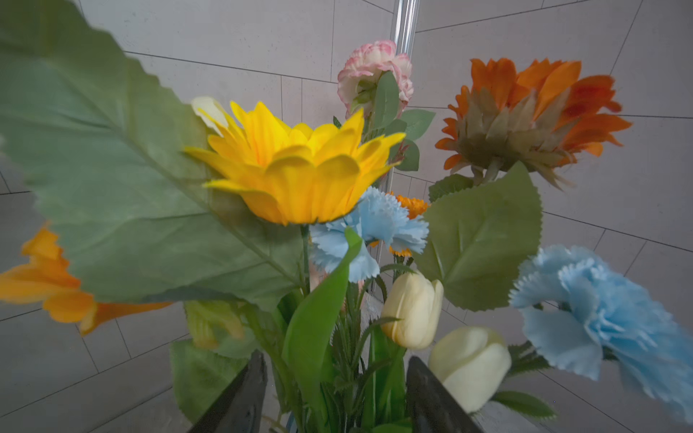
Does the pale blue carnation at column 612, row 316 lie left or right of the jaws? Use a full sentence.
From the hand's current position, the pale blue carnation at column 612, row 316 is to the right.

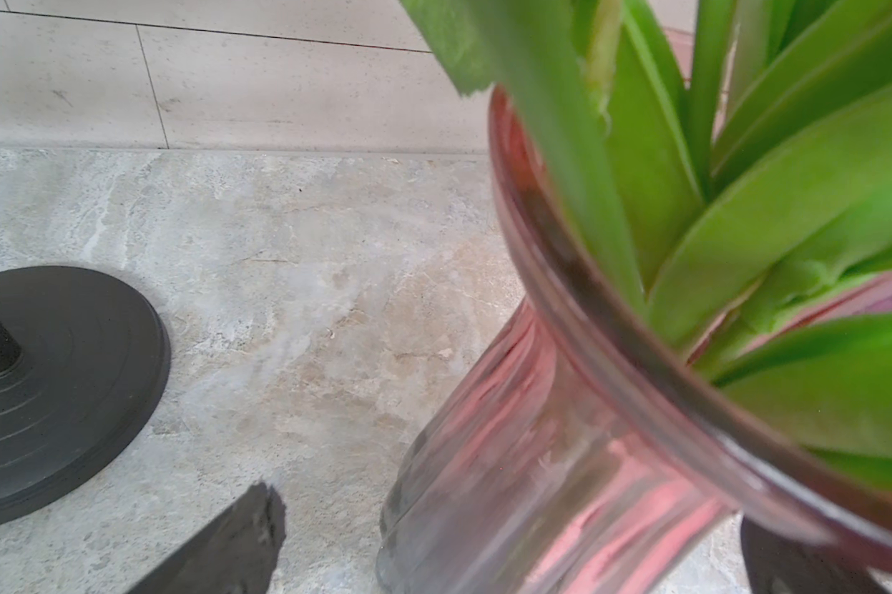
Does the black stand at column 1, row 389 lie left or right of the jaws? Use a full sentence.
From the hand's current position, the black stand at column 1, row 389 is to the left.

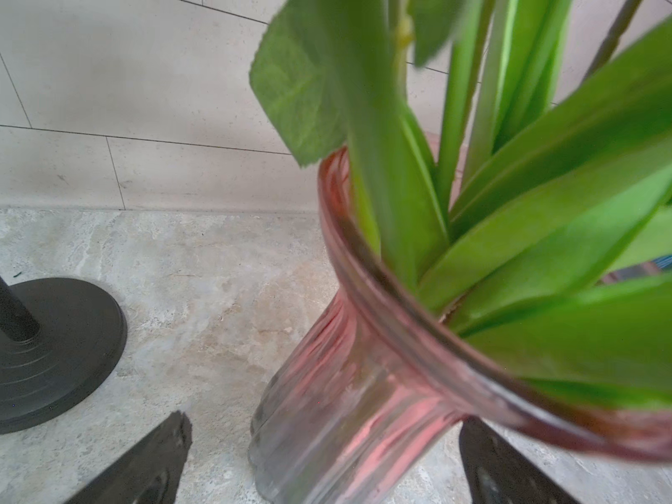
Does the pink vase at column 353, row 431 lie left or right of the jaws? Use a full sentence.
From the hand's current position, the pink vase at column 353, row 431 is to the right.

